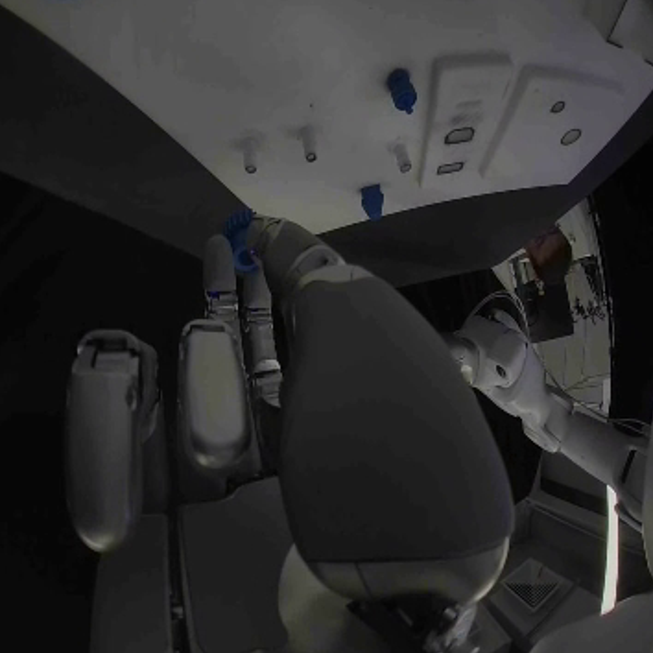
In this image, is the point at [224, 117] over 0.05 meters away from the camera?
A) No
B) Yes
B
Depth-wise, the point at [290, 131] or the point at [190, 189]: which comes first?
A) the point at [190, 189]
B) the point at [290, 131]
B
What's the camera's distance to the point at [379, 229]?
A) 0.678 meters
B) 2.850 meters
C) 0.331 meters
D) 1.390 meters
C
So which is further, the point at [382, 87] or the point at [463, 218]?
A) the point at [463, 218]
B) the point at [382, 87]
A
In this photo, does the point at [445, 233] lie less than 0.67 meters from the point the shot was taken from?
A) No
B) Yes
B
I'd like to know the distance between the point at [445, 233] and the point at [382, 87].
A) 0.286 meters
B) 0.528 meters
A
